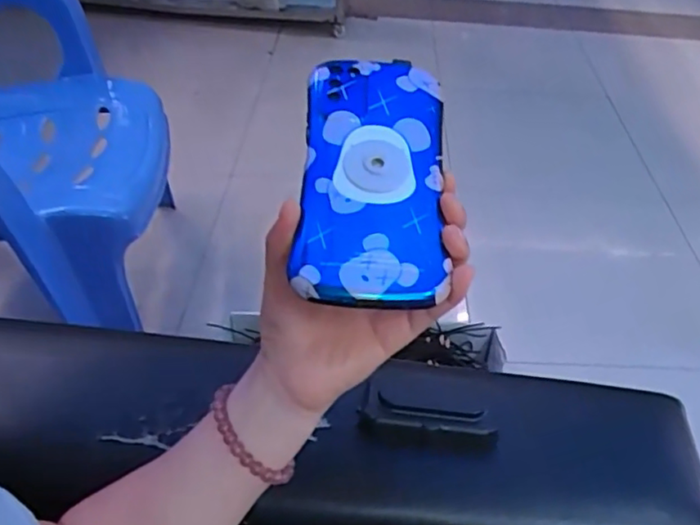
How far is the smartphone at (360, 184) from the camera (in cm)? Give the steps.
Edge pixels: (369, 61), (369, 307)
Real span parallel to the image plane ≈ 13.7 cm
Span in pixels = 307 − 61 = 246 px
Focal length ≈ 610 px
Depth = focal length × real span ÷ span in pixels = 610 × 13.7 ÷ 246 = 34.0 cm
